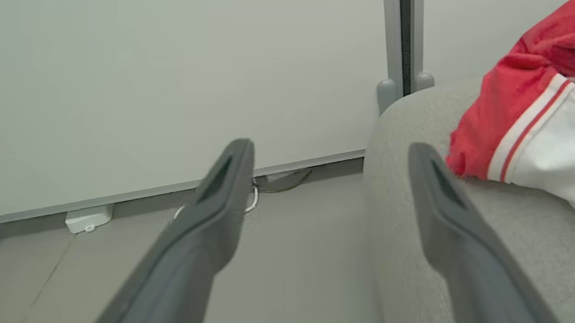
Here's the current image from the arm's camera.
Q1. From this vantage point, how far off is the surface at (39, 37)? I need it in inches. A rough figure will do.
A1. Relative to the camera, the surface at (39, 37) sits at a depth of 28 inches.

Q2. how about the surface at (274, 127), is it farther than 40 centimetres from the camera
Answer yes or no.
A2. Yes.

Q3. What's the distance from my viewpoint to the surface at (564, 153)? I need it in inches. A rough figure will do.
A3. The distance from the camera to the surface at (564, 153) is 10 inches.

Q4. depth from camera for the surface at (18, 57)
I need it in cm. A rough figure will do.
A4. Relative to the camera, the surface at (18, 57) sits at a depth of 72 centimetres.

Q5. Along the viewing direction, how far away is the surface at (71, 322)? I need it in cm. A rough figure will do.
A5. Seen from the camera, the surface at (71, 322) lies at a depth of 75 centimetres.

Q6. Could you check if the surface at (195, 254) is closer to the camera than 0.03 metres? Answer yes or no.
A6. No.

